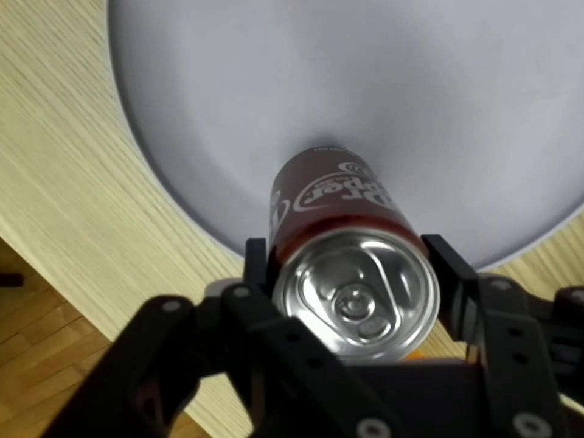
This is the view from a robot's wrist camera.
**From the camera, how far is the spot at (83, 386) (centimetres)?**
8.8 centimetres

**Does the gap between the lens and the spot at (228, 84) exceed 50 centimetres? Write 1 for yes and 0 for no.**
0

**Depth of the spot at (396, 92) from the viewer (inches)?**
9.2 inches

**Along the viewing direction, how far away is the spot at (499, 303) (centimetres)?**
12.2 centimetres

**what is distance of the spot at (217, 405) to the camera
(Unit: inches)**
12.9 inches

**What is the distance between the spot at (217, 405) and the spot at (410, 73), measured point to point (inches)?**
10.3 inches

